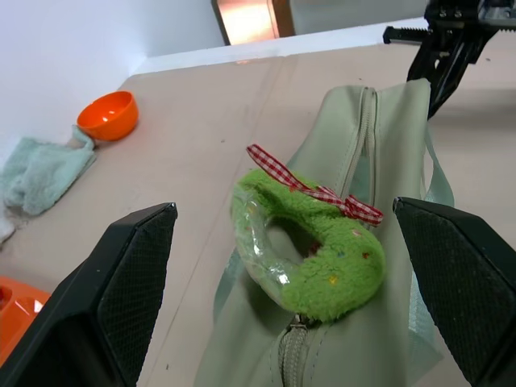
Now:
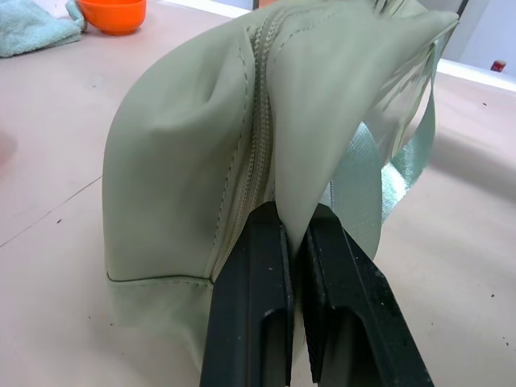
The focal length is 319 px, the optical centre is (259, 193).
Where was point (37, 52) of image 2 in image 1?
[70, 189]
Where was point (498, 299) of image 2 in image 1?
out of view
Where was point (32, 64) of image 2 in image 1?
[72, 206]
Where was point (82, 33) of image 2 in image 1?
[95, 150]
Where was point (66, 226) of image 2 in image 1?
[174, 370]
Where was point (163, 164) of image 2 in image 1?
out of view
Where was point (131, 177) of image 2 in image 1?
out of view
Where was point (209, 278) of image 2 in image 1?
out of view
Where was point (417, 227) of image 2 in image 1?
hidden
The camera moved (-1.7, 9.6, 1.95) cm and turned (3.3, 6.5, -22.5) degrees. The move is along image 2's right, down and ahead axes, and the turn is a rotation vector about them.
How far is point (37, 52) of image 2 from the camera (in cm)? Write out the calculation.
Same point in image 1: (70, 189)
Lens distortion: too large to triangulate
Estimated depth ≈ 43.8 cm
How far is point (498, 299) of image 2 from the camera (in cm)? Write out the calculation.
Same point in image 1: out of view, so can't triangulate
Estimated depth ≈ 21.5 cm
